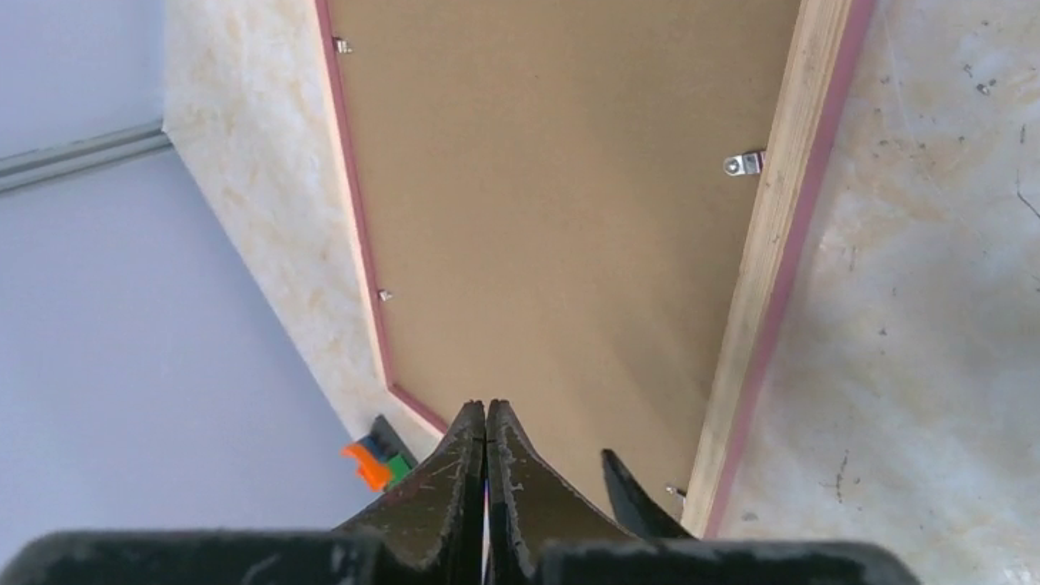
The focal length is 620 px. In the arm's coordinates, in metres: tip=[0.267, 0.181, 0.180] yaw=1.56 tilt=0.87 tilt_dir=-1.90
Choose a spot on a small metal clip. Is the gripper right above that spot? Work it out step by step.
Small metal clip: pixel (741, 164)
Going straight down, the gripper lands at: (806, 217)
Offset right in the picture ~ -0.031 m
Offset up in the picture ~ 0.012 m
Picture right, in the arm's axes = (cos(yaw), sin(yaw)) = (cos(1.56), sin(1.56)) = (0.011, 1.000)
Picture up, in the arm's axes = (-sin(yaw), cos(yaw)) = (-1.000, 0.011)
Move = offset right * picture right + offset up * picture up = -0.031 * (0.011, 1.000) + 0.012 * (-1.000, 0.011) = (-0.012, -0.031) m
Target = tip + move = (0.267, 0.181) + (-0.012, -0.031) = (0.255, 0.150) m
Distance to move = sqrt((-0.012)**2 + (-0.031)**2) = 0.033 m
Lined up (within 0.02 m)? 0.033 >= 0.02, so no
